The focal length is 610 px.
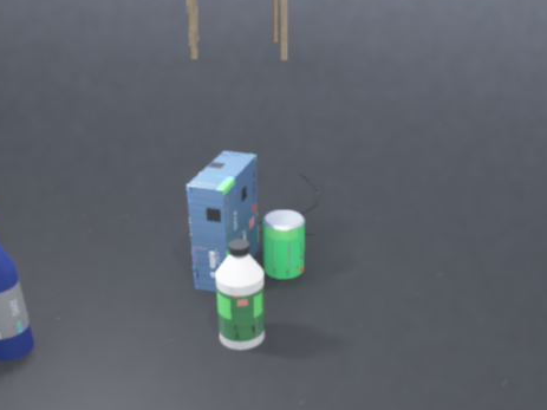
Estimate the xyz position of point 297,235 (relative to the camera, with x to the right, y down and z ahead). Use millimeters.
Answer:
(42, 54, 1087)

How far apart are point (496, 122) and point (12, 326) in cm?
160.1

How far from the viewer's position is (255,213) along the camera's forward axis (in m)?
1.177

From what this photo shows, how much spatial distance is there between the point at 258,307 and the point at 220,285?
0.222ft

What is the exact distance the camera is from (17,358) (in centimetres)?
93.7

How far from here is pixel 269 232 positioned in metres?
1.086

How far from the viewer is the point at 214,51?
2.836 metres

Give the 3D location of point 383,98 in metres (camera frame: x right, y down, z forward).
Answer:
(0.396, -0.383, 2.206)

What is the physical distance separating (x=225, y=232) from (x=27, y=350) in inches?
13.48

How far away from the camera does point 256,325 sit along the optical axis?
936mm

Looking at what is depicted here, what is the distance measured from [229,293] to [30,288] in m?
0.409

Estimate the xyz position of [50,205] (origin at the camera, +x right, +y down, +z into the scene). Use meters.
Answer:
(-0.485, 0.002, 1.408)

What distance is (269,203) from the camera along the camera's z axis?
1414 millimetres

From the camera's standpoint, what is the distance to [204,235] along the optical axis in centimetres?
104.4

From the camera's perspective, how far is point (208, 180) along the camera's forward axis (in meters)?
1.031

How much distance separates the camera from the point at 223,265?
0.913m
